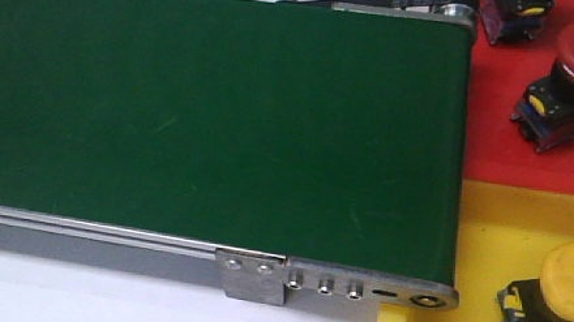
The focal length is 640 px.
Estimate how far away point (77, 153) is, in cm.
32.6
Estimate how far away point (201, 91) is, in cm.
33.9
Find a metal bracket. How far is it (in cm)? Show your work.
Location: (252, 274)
Endpoints: (220, 271), (283, 281)
Size in the image = √((283 − 220)² + (281 − 271)²) = 64 px
Actual size ≈ 3.3 cm
Depth = focal length × actual size ÷ size in the image = 640 × 3.3 ÷ 64 = 33.0 cm
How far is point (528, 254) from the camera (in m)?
0.367
